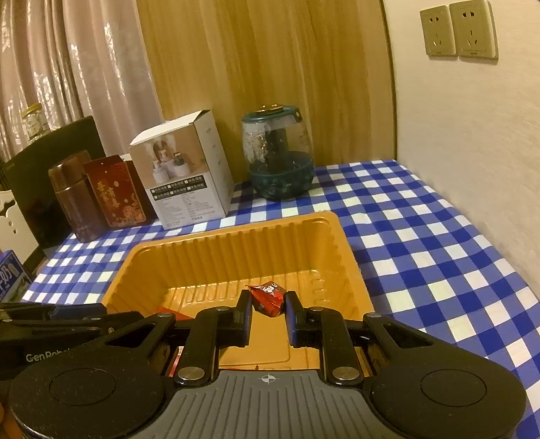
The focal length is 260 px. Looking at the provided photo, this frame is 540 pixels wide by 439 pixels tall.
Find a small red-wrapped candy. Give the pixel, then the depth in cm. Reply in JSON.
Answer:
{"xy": [267, 297], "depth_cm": 13.4}

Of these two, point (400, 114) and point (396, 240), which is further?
point (400, 114)

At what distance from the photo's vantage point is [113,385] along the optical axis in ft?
0.140

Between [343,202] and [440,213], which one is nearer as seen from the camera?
[440,213]

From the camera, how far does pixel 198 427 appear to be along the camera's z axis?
1.43 inches

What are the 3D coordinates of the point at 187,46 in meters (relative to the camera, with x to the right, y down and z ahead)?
(-0.165, -0.351, 0.431)

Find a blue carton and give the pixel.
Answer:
(5, 276)

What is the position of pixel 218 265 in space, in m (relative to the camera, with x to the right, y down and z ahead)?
(-0.064, 0.057, 0.325)

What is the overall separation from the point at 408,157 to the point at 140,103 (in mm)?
1350

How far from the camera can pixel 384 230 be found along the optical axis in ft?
1.181

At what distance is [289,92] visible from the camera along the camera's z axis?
496 mm

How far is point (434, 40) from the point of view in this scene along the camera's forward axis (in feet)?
0.952

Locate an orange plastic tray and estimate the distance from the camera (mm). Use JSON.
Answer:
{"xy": [234, 228], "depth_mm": 316}

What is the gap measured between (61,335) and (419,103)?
582 millimetres

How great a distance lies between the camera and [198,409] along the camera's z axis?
0.041m

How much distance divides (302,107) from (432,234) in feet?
1.164

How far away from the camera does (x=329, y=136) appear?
54.8 centimetres

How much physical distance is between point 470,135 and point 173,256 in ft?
1.507

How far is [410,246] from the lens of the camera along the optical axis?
0.319 meters

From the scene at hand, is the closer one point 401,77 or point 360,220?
point 360,220
